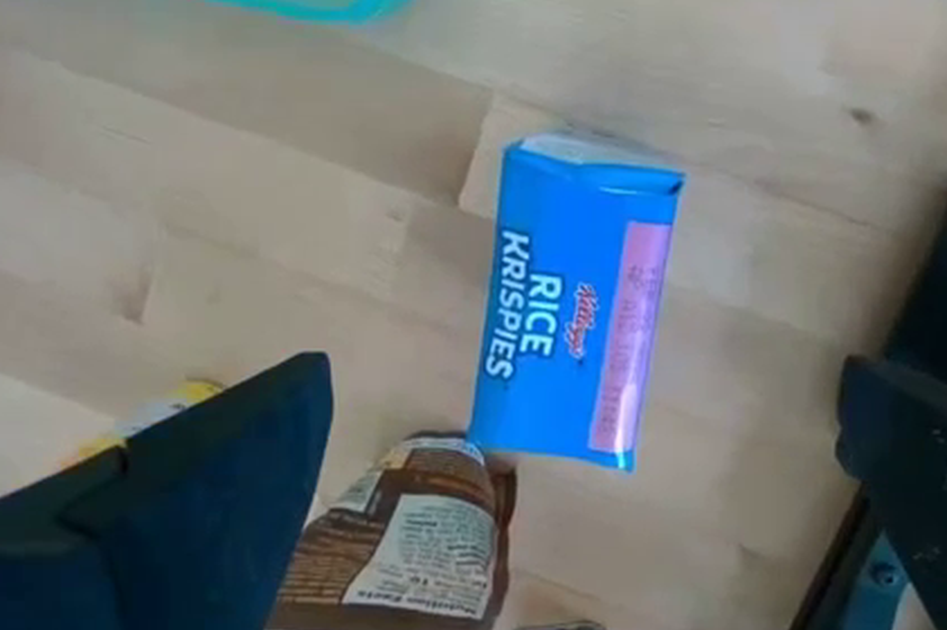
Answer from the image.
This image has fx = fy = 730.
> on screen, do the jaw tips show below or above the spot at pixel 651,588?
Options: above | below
above
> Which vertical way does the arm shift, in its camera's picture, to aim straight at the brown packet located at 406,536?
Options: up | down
down
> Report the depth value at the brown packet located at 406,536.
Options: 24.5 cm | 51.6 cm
24.5 cm
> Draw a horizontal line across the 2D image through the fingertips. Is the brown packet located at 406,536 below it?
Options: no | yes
yes
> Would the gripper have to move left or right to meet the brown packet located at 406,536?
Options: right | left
left
